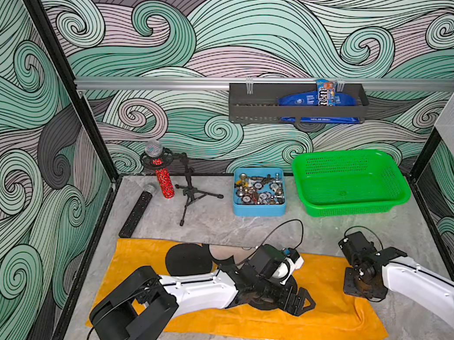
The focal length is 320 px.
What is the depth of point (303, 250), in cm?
102.8
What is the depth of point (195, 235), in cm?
106.2
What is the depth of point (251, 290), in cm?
67.3
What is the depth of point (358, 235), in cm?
74.4
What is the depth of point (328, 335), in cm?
84.9
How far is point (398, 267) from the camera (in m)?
0.602
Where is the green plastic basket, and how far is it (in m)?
(368, 183), 1.205 m
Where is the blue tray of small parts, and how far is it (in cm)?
(260, 192), 117.4 cm
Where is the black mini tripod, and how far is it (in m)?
(191, 193), 1.093 m
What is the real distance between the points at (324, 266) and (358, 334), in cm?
21.4
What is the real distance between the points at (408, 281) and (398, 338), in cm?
37.1
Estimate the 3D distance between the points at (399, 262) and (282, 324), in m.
0.393
